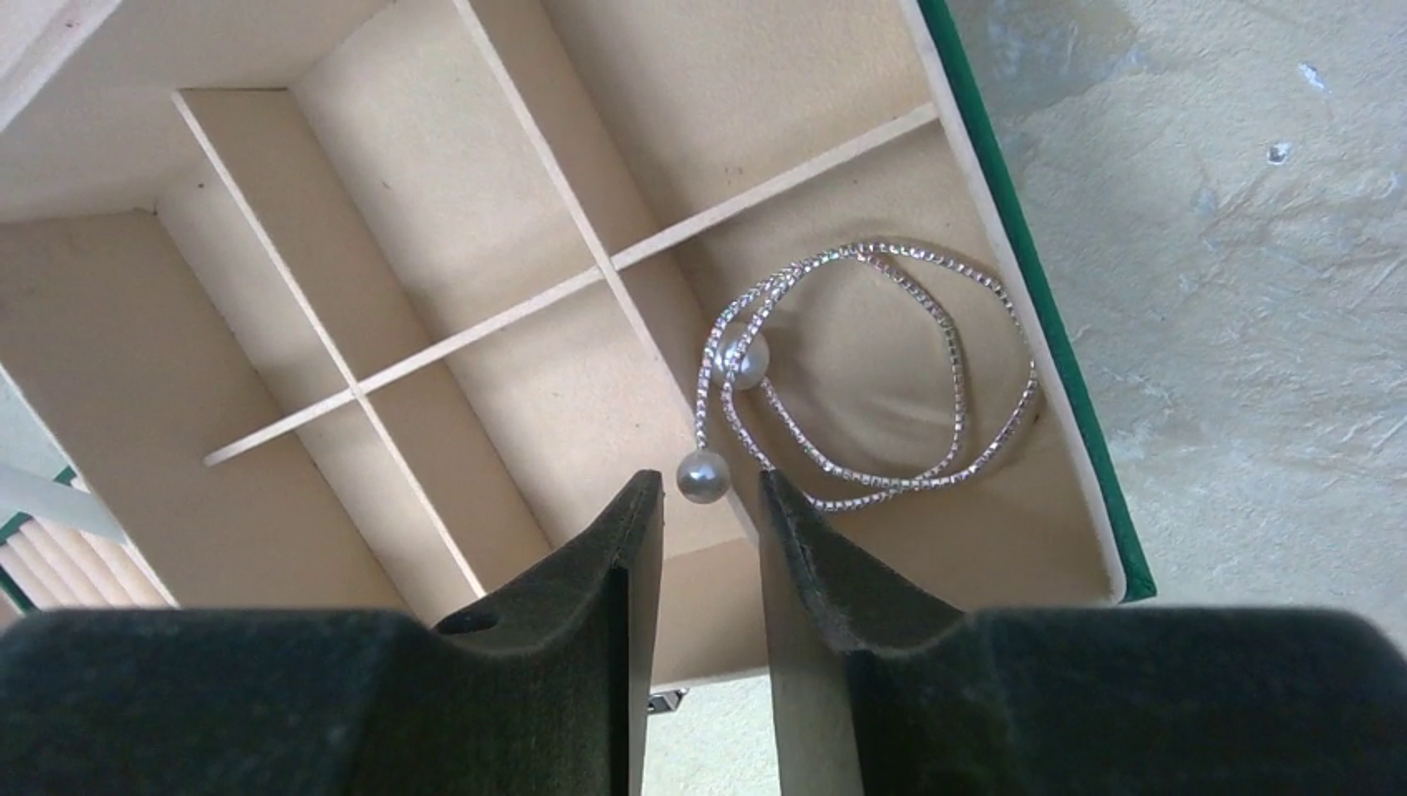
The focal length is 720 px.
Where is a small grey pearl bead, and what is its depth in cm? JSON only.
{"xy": [701, 476], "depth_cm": 15.6}
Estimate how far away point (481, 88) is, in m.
0.17
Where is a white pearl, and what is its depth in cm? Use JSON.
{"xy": [754, 364], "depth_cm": 15.9}
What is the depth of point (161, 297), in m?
0.21
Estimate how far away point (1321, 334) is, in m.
0.14
